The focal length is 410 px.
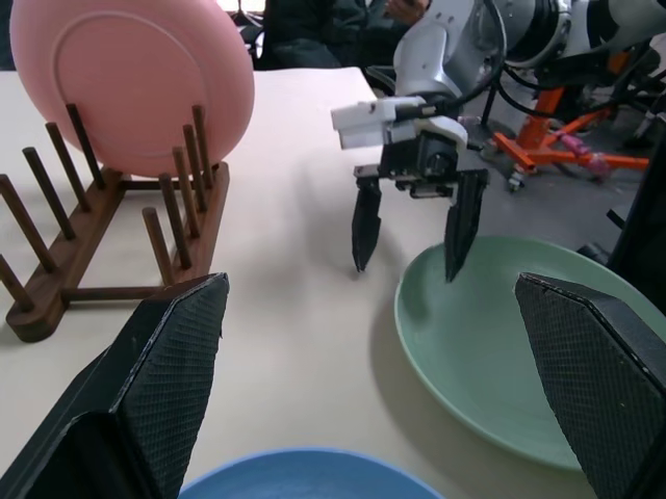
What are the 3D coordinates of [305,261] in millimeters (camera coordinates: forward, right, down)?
(337, -23, 7)

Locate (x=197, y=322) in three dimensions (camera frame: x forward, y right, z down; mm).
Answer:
(83, -28, 14)

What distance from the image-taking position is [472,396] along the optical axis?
0.248 metres

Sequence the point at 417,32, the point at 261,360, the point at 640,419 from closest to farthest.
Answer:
the point at 640,419, the point at 261,360, the point at 417,32

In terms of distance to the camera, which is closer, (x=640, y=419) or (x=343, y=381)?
(x=640, y=419)

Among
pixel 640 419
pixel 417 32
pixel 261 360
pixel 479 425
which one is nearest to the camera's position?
pixel 640 419

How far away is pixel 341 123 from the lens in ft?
0.880

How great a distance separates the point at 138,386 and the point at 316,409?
0.634 ft

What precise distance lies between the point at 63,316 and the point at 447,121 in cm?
29.4

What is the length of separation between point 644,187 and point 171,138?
1.391 ft

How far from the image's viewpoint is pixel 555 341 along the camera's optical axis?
8.4cm

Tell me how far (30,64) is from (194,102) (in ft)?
0.399

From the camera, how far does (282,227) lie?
1.220ft

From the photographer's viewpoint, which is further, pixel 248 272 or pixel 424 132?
pixel 248 272

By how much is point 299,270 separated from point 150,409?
0.265m

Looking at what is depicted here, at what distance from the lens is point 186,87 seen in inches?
12.90

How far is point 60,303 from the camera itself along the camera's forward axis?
280 mm

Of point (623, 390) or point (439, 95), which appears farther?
point (439, 95)

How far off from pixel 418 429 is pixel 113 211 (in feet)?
1.037

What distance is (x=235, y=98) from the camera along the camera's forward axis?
342mm

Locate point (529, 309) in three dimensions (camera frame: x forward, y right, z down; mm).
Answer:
(96, 46, 13)

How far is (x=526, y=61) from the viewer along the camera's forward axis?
0.354 m

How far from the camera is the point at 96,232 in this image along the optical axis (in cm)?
33.3
